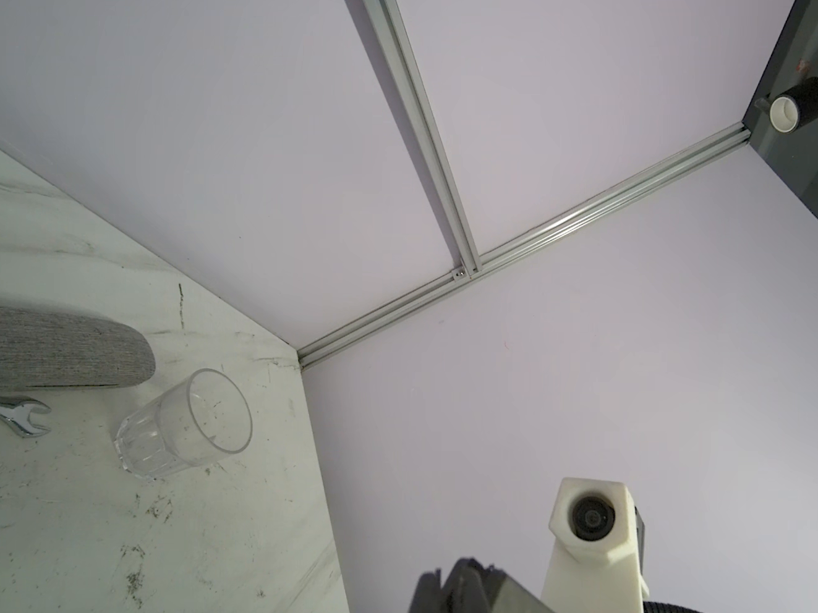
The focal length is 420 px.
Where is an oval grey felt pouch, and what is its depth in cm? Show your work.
Position in the image: (1, 347)
Endpoints: (42, 311), (42, 387)
Apparent span = 387 − 311 = 76 px
True span ≈ 5.8 cm
Distance = focal length × true span / apparent span = 420 × 5.8 / 76 = 32.1 cm
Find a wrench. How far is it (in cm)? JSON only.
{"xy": [13, 409], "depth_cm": 31.6}
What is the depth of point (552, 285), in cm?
79.4
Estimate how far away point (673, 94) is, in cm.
66.0
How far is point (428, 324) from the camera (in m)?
0.837
